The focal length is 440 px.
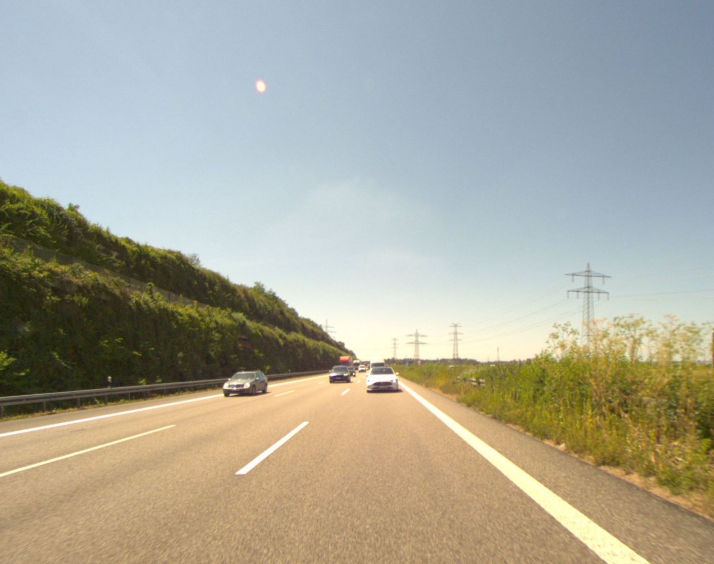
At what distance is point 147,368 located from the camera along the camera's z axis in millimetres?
30363

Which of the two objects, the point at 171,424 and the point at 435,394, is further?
the point at 435,394

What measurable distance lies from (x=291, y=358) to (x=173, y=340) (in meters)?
41.4

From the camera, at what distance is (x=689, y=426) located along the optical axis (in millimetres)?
5176

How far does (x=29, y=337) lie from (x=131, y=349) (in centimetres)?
812

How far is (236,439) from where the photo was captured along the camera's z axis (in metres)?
9.89

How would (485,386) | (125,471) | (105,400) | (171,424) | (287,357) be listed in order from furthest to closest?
(287,357)
(105,400)
(485,386)
(171,424)
(125,471)

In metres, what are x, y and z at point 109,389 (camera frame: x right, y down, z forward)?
(-14.29, 6.28, 25.23)

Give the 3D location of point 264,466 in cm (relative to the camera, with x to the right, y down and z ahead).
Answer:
(-157, 312, 702)

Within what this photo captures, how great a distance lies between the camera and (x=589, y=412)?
745 centimetres

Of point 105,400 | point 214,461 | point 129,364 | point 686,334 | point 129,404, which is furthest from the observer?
point 129,364

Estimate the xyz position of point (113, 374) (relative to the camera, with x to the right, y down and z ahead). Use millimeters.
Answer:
(-14665, 5699, 26501)

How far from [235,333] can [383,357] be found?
1987cm

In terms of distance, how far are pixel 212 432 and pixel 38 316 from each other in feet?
53.5

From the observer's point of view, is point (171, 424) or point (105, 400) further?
point (105, 400)

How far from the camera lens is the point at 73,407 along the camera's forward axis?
69.5 feet

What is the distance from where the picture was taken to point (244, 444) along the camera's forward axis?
9.30 m

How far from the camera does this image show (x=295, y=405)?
1836 cm

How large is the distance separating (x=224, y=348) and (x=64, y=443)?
124 ft

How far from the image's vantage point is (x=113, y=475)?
22.4 feet

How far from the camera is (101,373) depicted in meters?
25.3

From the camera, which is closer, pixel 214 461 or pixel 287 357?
pixel 214 461

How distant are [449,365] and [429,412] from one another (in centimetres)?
1356
